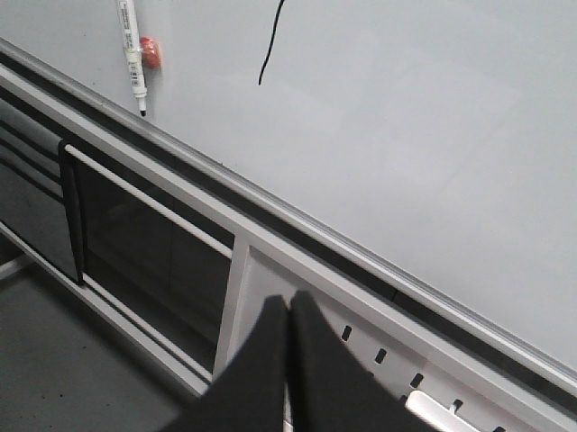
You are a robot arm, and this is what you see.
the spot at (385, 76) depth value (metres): 0.31
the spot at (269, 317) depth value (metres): 0.10
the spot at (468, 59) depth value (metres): 0.27
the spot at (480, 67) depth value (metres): 0.27
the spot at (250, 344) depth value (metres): 0.09
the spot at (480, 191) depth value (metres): 0.31
